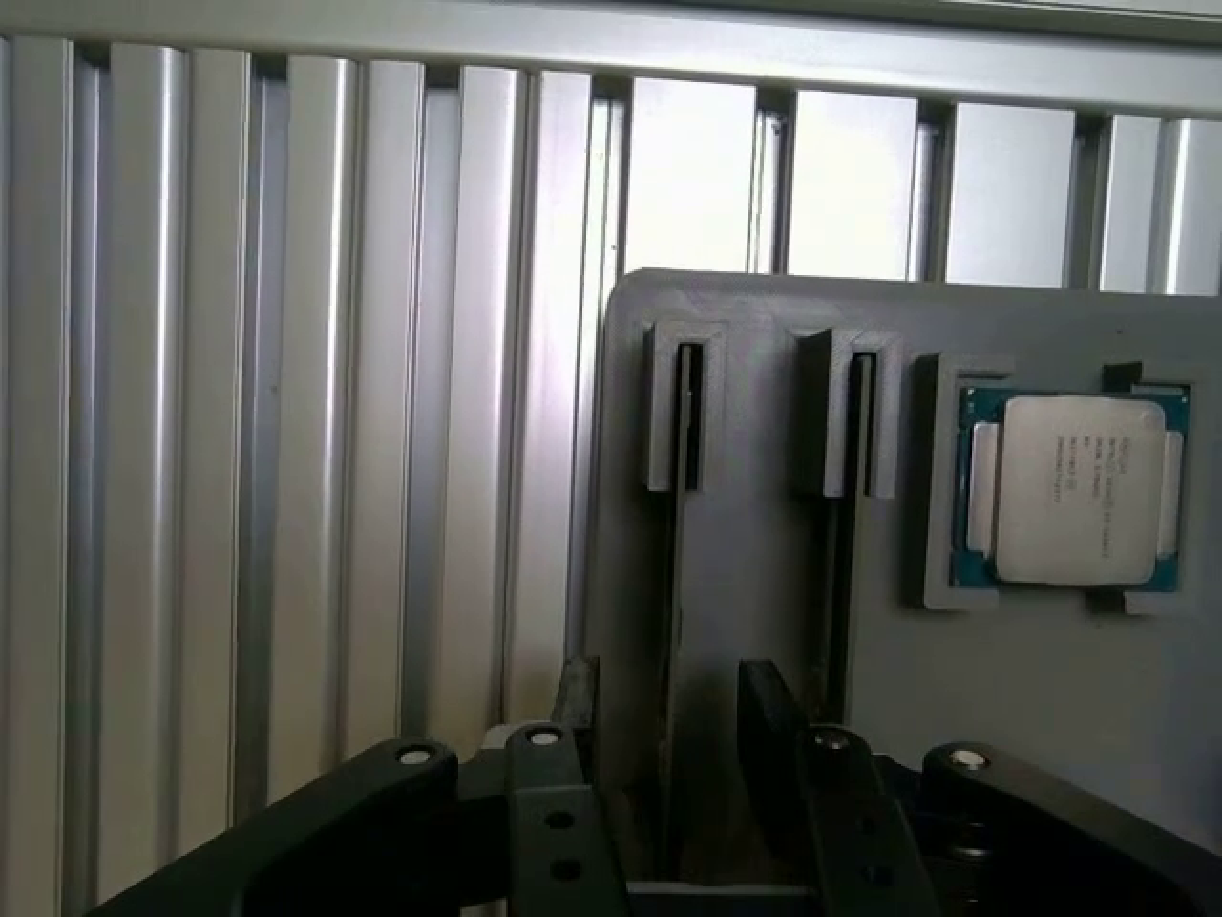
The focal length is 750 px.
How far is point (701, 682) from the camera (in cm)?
17.7
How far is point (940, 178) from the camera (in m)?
0.185
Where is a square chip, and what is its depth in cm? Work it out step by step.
Position in the image: (1066, 476)
Edges: (960, 486), (1178, 494)
Size in pixels = √((1178 − 960)² + (494 − 486)²) = 218 px
Real size ≈ 5.1 cm
Depth = focal length × real size ÷ size in pixels = 750 × 5.1 ÷ 218 = 17.5 cm
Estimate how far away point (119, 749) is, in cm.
17.9
